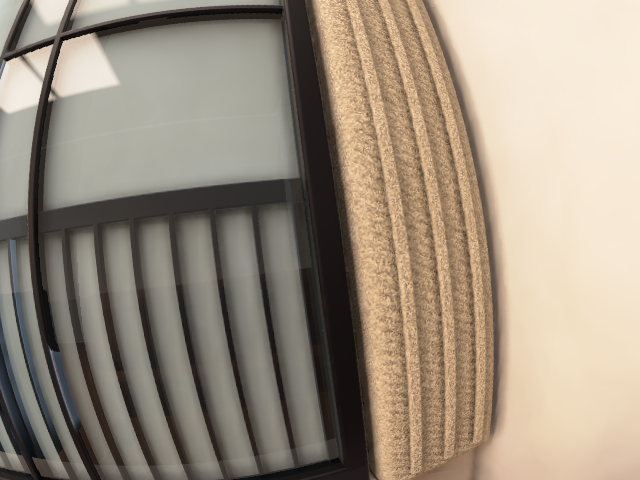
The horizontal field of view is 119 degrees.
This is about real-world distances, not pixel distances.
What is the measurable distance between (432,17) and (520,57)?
1.235 ft

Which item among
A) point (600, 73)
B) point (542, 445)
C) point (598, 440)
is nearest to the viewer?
point (600, 73)

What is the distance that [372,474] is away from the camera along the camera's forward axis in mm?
655

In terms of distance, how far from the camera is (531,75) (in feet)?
1.617

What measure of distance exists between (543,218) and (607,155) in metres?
0.207

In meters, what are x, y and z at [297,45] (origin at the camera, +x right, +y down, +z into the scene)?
(-0.052, -0.449, 0.615)

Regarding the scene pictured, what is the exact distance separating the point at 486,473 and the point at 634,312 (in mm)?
717

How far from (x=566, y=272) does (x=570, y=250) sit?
4.8 cm

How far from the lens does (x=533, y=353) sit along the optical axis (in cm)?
58.1

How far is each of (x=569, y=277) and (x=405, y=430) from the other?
482 millimetres

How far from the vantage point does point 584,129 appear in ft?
1.336

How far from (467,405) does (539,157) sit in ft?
1.979

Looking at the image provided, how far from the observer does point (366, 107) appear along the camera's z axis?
1.979 feet

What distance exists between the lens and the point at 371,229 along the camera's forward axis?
587 millimetres

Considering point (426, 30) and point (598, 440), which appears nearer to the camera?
point (598, 440)

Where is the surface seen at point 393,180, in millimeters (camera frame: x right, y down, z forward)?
(144, -116, 586)

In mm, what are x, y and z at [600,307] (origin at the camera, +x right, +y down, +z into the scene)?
(541, 130, 412)

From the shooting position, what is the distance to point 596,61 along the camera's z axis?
335 mm

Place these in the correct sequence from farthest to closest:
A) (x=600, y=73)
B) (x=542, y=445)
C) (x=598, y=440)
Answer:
(x=542, y=445), (x=598, y=440), (x=600, y=73)

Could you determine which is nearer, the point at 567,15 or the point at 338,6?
the point at 567,15

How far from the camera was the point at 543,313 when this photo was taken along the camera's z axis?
1.826 ft

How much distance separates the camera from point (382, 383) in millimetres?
577

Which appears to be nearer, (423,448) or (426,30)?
(423,448)
